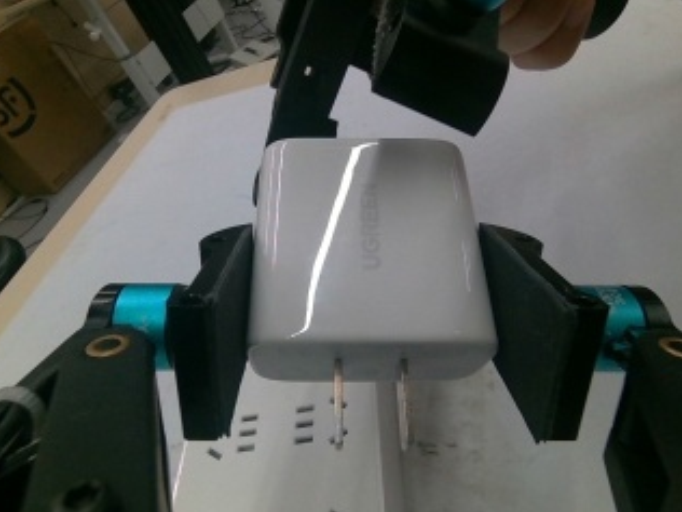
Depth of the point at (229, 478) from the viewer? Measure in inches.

7.1 inches.

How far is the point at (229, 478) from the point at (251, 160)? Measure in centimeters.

28.6 centimeters.

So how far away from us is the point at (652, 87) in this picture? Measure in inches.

11.7 inches.

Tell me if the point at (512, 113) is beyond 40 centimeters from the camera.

No.

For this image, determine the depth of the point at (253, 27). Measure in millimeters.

2771 millimeters.

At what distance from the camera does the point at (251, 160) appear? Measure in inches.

16.0 inches.

